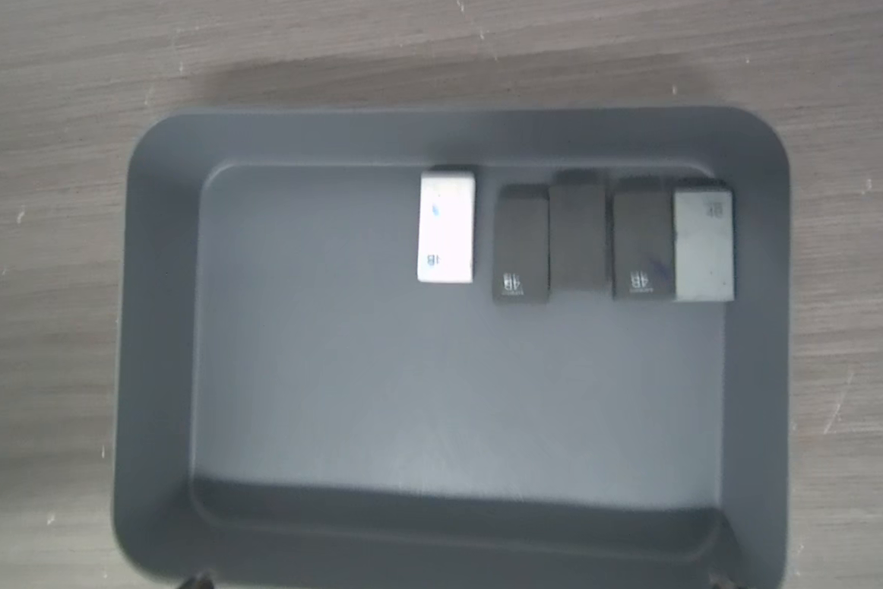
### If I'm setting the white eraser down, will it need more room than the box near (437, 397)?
no

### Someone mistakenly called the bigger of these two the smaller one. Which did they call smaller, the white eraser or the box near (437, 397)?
the box

